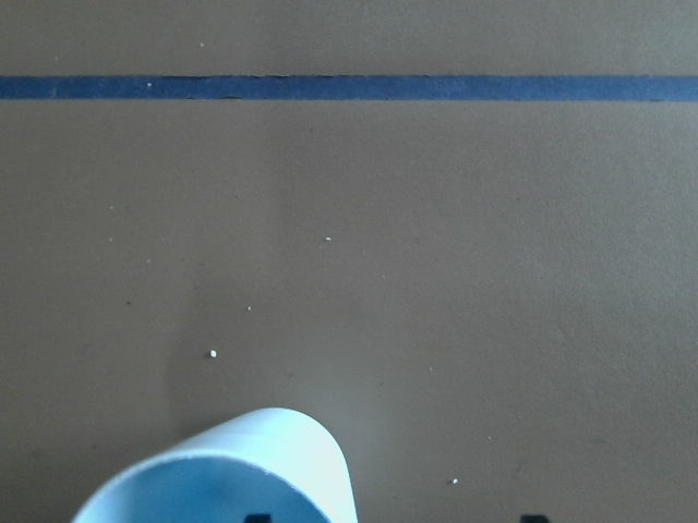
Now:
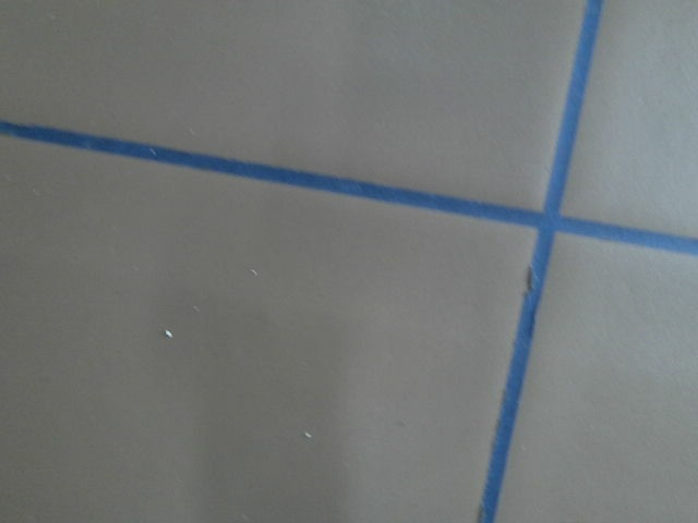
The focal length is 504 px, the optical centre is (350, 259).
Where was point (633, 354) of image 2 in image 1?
out of view
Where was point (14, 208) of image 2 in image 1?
[59, 268]
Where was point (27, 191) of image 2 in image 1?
[76, 240]
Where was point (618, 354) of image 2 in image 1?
out of view
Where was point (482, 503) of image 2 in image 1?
out of view
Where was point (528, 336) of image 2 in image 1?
out of view
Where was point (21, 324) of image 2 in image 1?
[88, 438]
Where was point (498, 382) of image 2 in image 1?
out of view
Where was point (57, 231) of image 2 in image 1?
[126, 294]
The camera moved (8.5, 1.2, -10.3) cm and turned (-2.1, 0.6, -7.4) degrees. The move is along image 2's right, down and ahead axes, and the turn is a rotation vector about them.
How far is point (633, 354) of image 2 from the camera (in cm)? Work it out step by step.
In image 1: out of view, so can't triangulate
Depth ≈ 29.5 cm
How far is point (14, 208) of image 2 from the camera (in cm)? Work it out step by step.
In image 1: (59, 268)
Lens distortion: small
With the camera's turn undone = (59, 268) rotated by (2.1, -0.6, 7.4) degrees = (54, 211)
Parallax in x = 54 - 14 = 40 px
Pixels from centre = 54 - 350 = -296 px
Depth = (focal length · move right - pixels from centre · move ahead) / parallax = (504 · 8.5 - (-296) · (-10.3)) / 40 = (4284 - 3048.8) / 40 = 1235.2 / 40 = 30.9 cm
